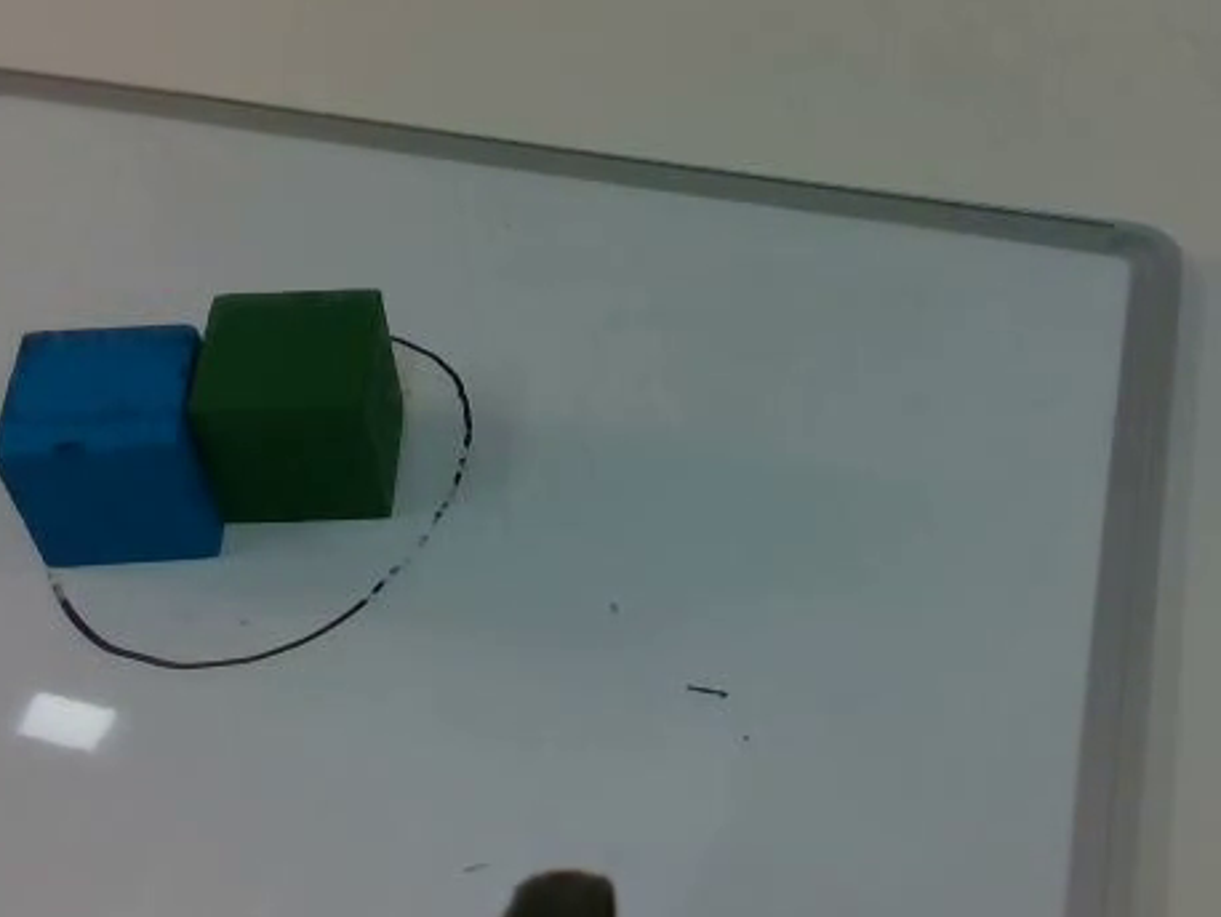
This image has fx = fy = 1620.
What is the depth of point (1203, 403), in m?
0.518
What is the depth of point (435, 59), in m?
0.649
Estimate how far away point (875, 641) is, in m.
0.455
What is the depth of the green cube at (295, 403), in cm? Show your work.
Actual size ≈ 6.7 cm
Opposite edges: (292, 291), (300, 520)
Size in pixels = √((300 - 292)² + (520 - 291)²) = 229 px
Distance from the camera = focal length · actual size / size in pixels = 1620 · 6.7 / 229 = 47.4 cm
